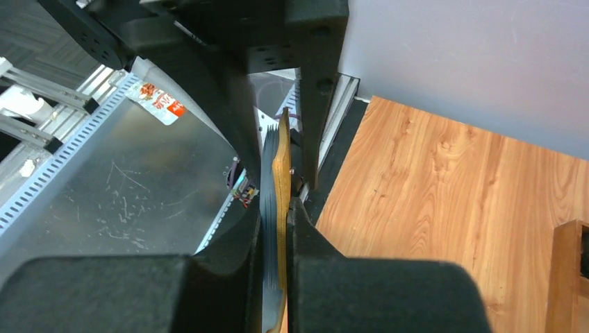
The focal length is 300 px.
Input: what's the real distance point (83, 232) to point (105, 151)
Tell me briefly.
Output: roughly 165 millimetres
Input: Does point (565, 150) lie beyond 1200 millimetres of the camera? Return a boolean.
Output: false
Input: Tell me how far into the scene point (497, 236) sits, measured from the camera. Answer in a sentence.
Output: It's 481 millimetres away.
